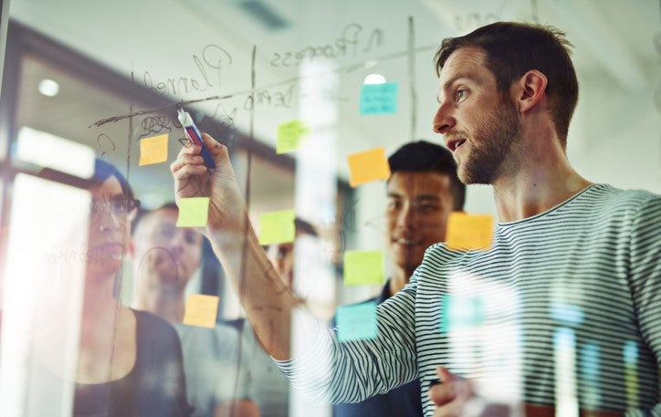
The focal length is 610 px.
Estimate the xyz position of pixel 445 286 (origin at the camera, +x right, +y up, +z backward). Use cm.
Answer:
(19, -13, -102)

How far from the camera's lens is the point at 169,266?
4.47ft

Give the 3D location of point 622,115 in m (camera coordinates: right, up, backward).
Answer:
(0.45, 0.14, -0.93)

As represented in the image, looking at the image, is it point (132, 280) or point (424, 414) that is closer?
point (424, 414)

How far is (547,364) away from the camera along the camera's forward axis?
0.87 metres

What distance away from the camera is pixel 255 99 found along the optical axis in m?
1.28

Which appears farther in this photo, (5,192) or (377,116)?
(5,192)

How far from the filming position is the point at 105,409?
131 cm

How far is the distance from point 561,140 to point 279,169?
1.86 ft

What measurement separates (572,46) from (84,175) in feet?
3.62

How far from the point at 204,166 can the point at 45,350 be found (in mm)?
620

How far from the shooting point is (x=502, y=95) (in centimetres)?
97

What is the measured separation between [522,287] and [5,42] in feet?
4.45

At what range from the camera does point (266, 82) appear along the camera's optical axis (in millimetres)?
1277

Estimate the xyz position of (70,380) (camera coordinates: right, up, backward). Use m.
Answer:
(-0.59, -0.39, -1.39)

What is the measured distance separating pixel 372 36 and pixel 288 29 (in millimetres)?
204

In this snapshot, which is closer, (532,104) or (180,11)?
(532,104)

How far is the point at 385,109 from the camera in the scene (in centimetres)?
117

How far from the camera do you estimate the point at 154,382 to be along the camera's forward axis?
1.30 metres

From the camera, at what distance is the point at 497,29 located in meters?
1.02

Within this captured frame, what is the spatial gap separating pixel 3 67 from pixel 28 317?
2.03 feet

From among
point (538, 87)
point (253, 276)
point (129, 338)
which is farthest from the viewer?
point (129, 338)

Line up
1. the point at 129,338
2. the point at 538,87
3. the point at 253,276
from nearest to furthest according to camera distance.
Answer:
1. the point at 538,87
2. the point at 253,276
3. the point at 129,338
